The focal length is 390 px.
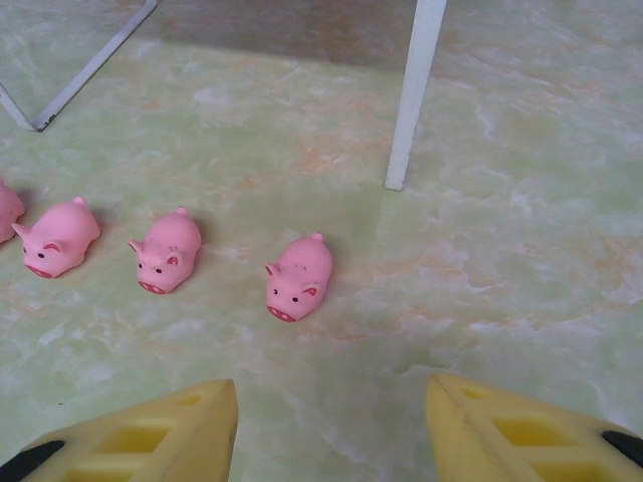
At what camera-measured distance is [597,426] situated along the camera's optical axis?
0.213ft

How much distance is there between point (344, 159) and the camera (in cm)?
28.8

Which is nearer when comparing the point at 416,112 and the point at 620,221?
the point at 416,112

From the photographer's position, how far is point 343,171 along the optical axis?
0.924 feet

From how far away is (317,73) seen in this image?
344 mm

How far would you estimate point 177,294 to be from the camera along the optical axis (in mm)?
229

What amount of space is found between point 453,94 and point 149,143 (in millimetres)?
249

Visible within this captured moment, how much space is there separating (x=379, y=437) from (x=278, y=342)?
7.0 centimetres

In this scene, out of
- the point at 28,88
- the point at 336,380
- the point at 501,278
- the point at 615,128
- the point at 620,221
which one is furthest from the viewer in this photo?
the point at 28,88

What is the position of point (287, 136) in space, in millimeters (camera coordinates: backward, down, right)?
(-301, -81, -28)

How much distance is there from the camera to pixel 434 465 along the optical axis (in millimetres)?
182

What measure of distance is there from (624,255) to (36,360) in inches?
13.77

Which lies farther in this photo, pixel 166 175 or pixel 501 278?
pixel 166 175

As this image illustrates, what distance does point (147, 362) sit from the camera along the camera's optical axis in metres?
0.208

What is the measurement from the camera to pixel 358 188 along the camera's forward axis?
0.895ft

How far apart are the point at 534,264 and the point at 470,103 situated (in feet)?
0.499

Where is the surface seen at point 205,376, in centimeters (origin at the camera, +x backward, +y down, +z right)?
(-20.4, 7.0, -6.2)
